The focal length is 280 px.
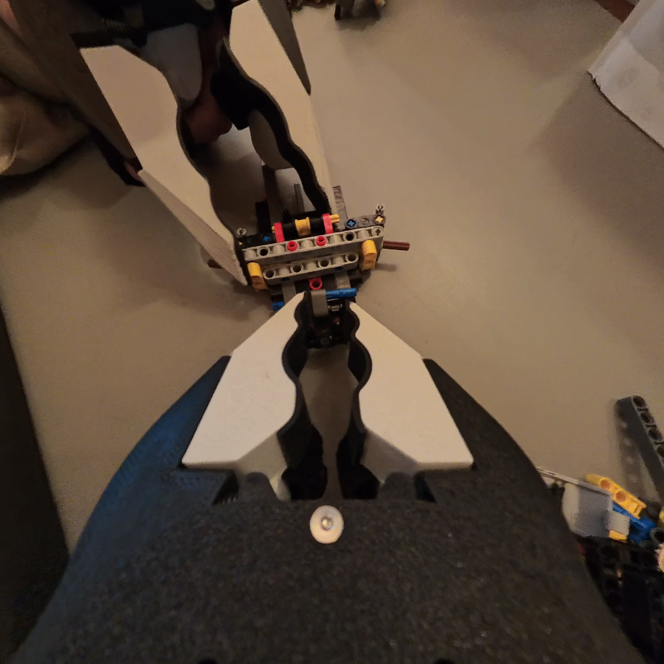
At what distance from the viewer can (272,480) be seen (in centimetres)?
7.3

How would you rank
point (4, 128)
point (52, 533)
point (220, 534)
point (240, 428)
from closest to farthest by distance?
point (220, 534)
point (240, 428)
point (52, 533)
point (4, 128)

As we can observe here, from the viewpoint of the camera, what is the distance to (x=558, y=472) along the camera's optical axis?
14.5cm

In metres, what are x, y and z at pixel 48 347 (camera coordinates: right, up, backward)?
(-0.175, -0.009, -0.172)

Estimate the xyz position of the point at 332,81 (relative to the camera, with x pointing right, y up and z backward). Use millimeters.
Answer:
(0, 197, -219)

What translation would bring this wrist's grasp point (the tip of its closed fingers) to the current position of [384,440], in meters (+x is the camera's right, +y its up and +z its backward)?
(0.014, -0.042, 0.084)

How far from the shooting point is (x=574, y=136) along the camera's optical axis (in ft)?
0.646

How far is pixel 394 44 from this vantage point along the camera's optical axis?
0.226m

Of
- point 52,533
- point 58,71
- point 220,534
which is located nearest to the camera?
point 220,534

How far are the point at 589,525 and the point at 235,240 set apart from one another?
8.51 inches

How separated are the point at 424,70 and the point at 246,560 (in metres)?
0.309

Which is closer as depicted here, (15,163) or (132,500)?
(132,500)

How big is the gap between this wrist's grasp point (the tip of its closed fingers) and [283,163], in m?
0.097

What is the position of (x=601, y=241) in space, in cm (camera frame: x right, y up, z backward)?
(17.1, 5.7, -17.6)

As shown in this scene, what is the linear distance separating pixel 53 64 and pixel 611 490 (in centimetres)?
29.4

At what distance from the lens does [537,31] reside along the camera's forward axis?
8.78 inches

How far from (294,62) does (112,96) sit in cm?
8.2

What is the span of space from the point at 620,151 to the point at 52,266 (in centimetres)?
39.4

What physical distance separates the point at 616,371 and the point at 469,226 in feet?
0.388

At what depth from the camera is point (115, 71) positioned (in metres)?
0.106

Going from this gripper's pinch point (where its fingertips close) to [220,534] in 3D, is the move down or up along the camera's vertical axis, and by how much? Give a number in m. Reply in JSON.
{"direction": "down", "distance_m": 0.050}

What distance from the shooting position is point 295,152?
14.5cm

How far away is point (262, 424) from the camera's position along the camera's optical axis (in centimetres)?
7.2

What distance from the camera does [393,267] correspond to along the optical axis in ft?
0.584

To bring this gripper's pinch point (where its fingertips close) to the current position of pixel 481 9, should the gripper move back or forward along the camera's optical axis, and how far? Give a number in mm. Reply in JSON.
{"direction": "forward", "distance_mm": 79}

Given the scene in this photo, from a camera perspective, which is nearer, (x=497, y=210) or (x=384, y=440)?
(x=384, y=440)

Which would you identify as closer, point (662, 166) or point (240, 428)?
point (240, 428)
